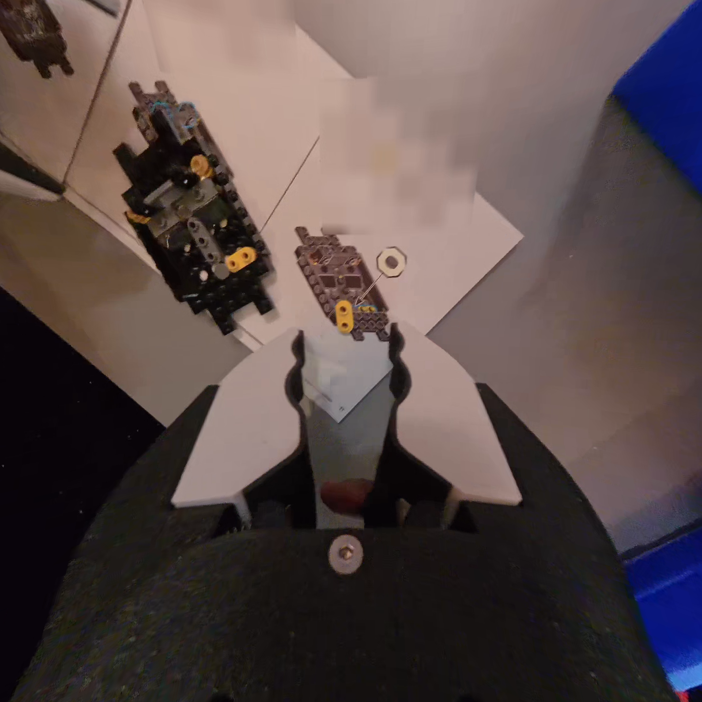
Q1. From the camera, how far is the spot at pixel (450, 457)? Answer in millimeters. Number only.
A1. 70

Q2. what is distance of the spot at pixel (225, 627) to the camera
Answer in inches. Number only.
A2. 1.7

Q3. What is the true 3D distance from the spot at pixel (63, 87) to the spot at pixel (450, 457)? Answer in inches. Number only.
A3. 9.0

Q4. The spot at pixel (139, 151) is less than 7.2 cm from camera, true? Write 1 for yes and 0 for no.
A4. 0

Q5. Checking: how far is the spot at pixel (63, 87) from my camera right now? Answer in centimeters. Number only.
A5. 13.9

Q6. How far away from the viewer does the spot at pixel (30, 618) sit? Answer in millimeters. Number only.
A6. 180

